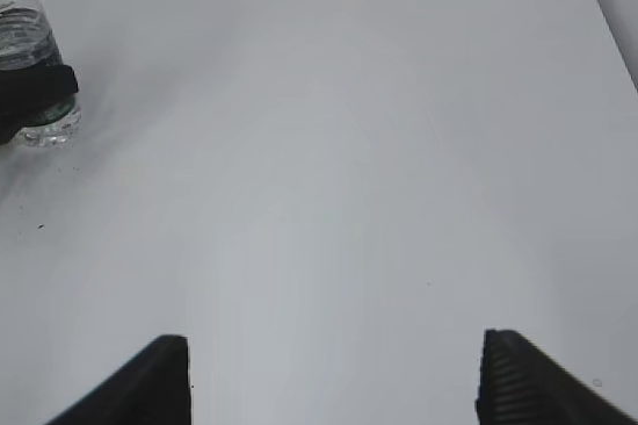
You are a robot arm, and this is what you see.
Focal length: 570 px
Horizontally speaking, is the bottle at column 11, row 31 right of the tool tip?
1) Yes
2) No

2

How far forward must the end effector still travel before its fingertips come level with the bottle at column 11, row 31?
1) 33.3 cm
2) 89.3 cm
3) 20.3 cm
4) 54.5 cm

1

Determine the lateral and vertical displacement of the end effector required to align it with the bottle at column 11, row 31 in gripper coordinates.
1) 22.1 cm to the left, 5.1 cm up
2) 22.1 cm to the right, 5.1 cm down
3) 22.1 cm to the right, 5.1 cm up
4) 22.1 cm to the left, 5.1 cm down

1

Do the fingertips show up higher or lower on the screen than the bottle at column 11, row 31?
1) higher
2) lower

2

